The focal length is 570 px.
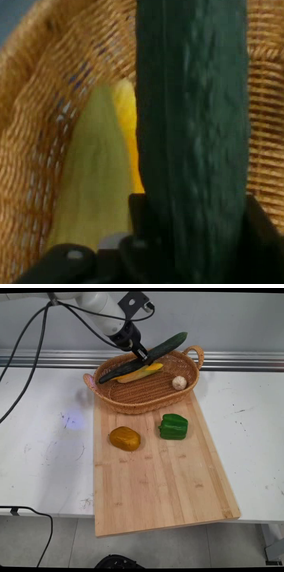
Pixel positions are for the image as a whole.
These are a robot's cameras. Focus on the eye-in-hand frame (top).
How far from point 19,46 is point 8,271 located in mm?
103

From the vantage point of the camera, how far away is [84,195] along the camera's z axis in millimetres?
254

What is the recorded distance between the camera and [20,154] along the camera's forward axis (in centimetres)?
27.2

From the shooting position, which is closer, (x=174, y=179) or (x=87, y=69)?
(x=174, y=179)

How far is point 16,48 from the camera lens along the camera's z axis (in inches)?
10.20

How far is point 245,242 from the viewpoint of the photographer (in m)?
0.153

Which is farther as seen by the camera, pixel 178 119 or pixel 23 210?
pixel 23 210

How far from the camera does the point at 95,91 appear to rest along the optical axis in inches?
10.99

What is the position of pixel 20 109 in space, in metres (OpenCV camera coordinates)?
(-0.058, -0.015, 0.270)

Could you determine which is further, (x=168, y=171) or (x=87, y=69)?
(x=87, y=69)

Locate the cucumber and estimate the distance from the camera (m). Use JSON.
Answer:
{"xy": [189, 84], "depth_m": 0.140}

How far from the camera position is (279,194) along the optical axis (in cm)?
30.7

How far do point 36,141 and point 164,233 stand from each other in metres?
0.145

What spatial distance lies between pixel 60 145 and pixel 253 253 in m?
0.162

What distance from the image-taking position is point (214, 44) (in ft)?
0.456

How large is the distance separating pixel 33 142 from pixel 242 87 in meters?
0.154

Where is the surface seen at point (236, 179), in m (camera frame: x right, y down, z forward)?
(0.024, 0.010, 0.149)

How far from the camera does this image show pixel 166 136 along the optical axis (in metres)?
0.144
